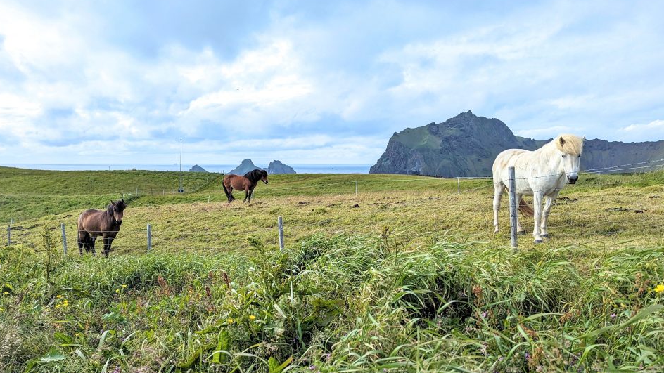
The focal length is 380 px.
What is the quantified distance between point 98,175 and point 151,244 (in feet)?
142

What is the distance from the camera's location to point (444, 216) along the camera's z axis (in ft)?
34.5

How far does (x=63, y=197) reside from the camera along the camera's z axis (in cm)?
3233

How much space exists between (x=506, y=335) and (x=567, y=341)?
15.0 inches

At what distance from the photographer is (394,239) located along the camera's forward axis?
4.87 m

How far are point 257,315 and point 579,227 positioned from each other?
799 cm

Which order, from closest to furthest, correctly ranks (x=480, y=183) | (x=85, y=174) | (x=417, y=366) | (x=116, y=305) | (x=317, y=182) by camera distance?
(x=417, y=366)
(x=116, y=305)
(x=480, y=183)
(x=317, y=182)
(x=85, y=174)

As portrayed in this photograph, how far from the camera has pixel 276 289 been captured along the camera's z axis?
3.34 meters

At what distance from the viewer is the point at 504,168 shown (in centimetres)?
891

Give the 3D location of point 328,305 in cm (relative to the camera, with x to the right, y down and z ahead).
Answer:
(-3, 97, 312)

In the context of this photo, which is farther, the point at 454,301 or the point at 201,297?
the point at 201,297

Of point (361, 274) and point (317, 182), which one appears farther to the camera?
point (317, 182)

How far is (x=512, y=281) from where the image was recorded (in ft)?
10.6

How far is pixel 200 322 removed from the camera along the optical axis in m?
3.62

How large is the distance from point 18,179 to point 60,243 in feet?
138

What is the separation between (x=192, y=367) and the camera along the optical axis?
2.89 m

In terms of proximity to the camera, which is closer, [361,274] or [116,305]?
[361,274]

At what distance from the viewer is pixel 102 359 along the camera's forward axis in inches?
130

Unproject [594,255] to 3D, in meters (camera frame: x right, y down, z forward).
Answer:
(3.54, 0.93, 5.15)

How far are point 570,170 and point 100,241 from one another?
595 inches

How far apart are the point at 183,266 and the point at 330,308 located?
4.15 metres

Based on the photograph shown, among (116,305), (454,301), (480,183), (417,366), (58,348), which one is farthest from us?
(480,183)

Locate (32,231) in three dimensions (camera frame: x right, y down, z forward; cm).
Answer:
(-1409, 211, 1835)
